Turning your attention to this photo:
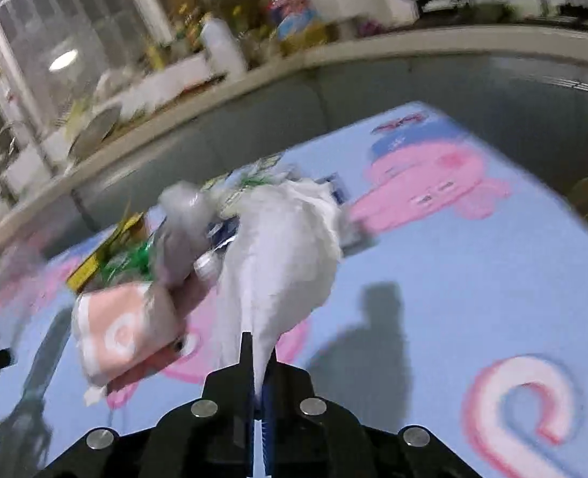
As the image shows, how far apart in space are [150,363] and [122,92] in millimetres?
1227

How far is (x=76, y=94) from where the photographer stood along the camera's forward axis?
1.139m

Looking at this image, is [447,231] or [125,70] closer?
[447,231]

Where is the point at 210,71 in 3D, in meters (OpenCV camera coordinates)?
(-0.315, -0.677, 1.181)

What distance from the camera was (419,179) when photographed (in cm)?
31.6

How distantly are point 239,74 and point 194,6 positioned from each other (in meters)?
0.559

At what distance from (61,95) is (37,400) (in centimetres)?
141.7

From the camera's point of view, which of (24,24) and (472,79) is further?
(24,24)

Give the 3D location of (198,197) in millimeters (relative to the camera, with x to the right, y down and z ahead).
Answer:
(-91, -41, 309)

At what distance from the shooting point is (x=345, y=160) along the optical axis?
0.405 meters

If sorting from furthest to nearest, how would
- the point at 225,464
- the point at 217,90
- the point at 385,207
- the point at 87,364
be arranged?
the point at 217,90 > the point at 385,207 > the point at 87,364 > the point at 225,464

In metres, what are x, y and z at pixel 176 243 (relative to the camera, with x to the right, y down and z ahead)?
(-0.103, 0.003, 0.282)

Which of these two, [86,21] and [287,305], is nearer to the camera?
[287,305]

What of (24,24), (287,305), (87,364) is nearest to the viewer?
(287,305)

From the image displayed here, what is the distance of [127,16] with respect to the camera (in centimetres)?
117.2

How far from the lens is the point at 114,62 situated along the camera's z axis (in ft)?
3.993

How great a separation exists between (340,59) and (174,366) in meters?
0.810

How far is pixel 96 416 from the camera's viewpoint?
0.683 ft

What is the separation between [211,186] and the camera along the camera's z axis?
20.02 inches

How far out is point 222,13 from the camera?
1.060 meters

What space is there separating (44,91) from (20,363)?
134.6 centimetres

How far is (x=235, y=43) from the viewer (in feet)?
3.173

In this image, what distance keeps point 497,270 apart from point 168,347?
260 mm
